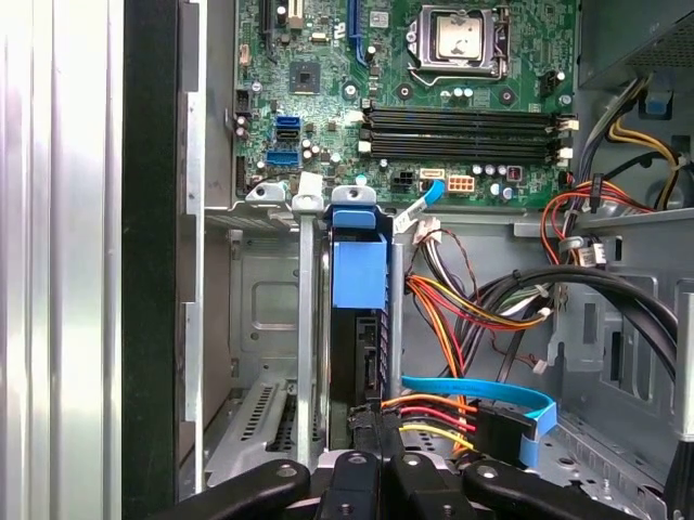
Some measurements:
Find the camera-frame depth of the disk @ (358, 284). Approx. 17 centimeters.
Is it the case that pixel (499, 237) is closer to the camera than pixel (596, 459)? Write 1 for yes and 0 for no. 0
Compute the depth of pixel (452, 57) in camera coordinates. Approx. 31 centimeters.
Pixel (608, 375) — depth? Approx. 28 centimeters.
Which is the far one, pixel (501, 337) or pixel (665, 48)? Pixel (501, 337).
